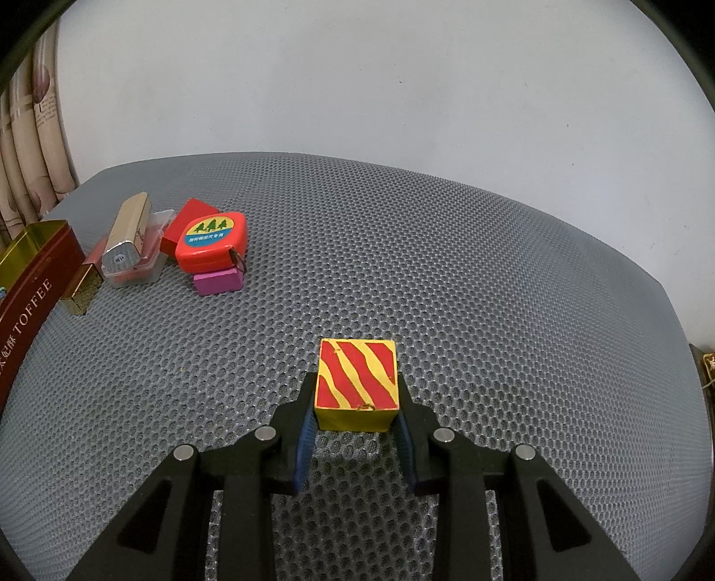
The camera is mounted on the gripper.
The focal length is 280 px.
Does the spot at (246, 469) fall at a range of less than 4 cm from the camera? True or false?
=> false
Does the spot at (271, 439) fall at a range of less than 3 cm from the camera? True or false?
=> false
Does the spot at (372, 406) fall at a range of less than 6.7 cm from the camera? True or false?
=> false
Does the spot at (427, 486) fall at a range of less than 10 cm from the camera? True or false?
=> true
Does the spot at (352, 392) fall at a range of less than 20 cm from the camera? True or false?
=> true
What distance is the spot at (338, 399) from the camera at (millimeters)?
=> 90 mm
